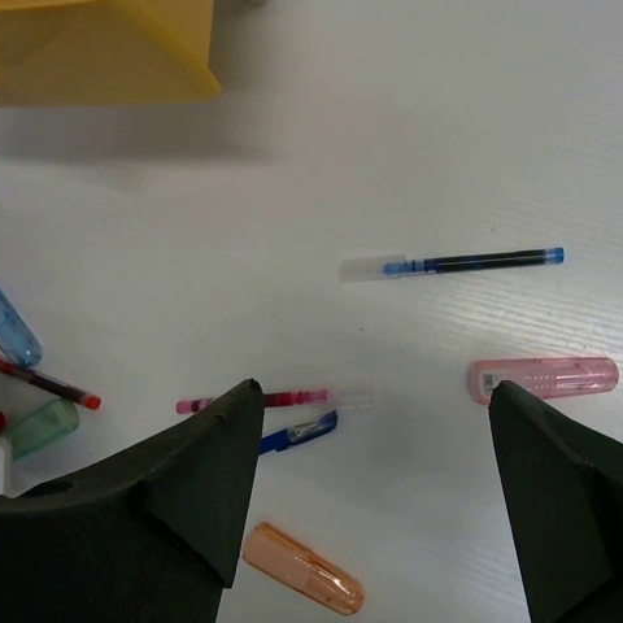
Operator: How far should the hand move laterally to line up with the drawer at (92, 53) in centimetres?
Robot: left by 12.6
Operator: How far must you still advance to be level with the drawer at (92, 53) in centimetres? Digits only.
Robot: 15.5
